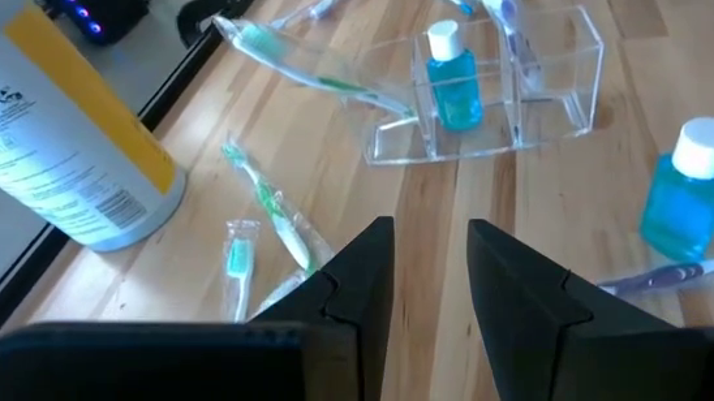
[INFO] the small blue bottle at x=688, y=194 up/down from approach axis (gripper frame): 3.0 cm down
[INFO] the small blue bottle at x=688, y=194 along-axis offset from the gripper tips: 10.3 cm
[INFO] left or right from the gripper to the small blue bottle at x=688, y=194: Right
